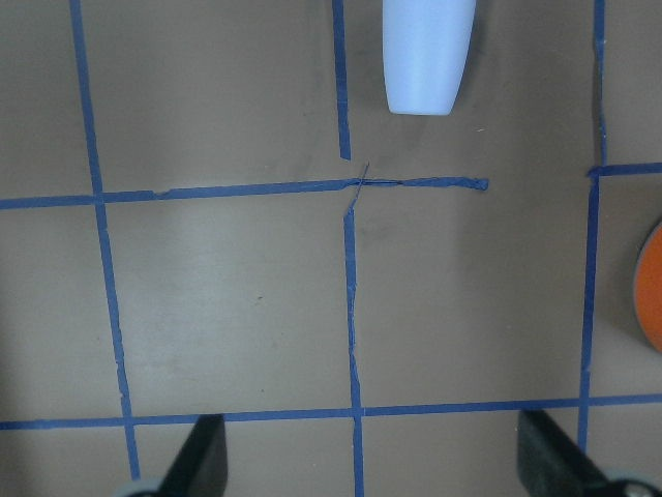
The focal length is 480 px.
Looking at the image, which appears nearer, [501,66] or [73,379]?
[501,66]

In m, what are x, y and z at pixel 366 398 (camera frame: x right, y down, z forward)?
(0.036, 0.154, 0.501)

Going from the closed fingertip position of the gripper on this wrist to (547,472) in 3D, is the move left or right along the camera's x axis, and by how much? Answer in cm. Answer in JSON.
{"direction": "right", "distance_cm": 4.4}

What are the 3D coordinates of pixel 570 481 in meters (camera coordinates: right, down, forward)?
(0.056, 0.055, 0.112)

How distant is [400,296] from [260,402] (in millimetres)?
185

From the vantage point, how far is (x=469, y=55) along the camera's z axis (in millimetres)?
441

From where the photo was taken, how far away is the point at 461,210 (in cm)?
46.5

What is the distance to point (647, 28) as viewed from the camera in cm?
43.3

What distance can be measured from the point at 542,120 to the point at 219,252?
1.094 feet

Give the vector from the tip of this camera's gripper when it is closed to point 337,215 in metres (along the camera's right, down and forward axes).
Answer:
(-0.007, -0.091, 0.308)

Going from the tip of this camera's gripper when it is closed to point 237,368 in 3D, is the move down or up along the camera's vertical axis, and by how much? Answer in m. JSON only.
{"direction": "down", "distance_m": 0.064}

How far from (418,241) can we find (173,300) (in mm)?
253

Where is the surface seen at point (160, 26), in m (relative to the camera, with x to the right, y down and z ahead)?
(-0.158, -0.206, 0.441)

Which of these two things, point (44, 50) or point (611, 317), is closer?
point (44, 50)

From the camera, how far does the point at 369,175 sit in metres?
0.46

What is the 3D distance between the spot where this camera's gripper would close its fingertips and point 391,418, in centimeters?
36.8

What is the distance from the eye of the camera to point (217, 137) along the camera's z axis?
457mm

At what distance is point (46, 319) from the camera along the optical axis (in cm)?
49.4

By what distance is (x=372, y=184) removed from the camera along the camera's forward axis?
46.3 centimetres

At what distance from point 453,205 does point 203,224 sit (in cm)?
24.5

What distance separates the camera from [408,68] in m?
0.39

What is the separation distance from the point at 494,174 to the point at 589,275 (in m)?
0.14

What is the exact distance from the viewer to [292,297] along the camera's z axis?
0.48 m

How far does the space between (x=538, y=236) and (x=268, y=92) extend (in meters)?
0.29

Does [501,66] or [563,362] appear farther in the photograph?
[563,362]
